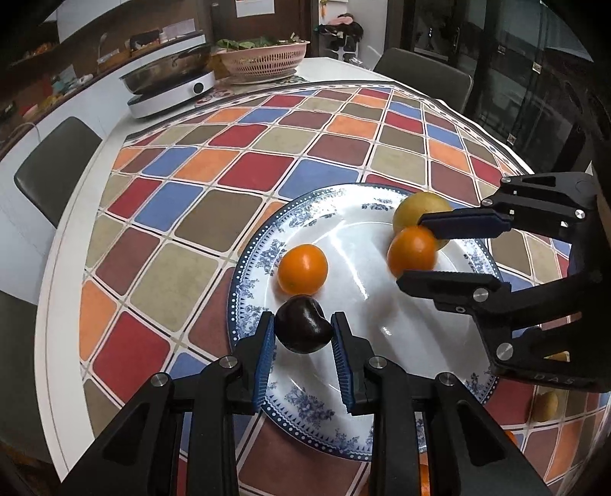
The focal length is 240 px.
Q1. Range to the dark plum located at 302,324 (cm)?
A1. 10.5 cm

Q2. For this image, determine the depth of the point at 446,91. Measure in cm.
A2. 44.1 cm

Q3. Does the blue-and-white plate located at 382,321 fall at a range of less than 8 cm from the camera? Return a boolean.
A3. false

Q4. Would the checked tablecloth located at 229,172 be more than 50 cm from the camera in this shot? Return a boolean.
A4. false

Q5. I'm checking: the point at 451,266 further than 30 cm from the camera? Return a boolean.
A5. false

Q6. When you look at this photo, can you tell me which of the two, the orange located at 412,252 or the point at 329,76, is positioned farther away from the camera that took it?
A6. the point at 329,76

